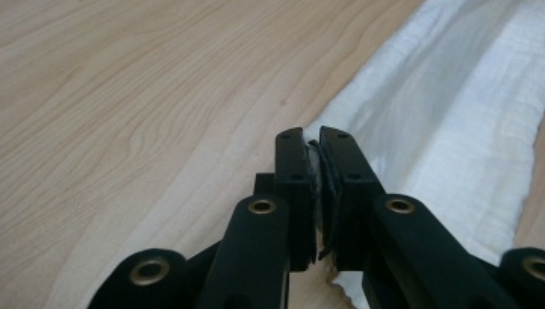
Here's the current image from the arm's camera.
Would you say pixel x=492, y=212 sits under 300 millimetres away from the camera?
yes

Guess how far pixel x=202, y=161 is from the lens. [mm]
about 186 millimetres

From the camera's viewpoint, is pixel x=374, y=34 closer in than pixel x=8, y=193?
no

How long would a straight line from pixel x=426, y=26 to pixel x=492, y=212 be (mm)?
about 143 millimetres

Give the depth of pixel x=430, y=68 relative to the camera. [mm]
about 219 millimetres

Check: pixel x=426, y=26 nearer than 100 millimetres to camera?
no

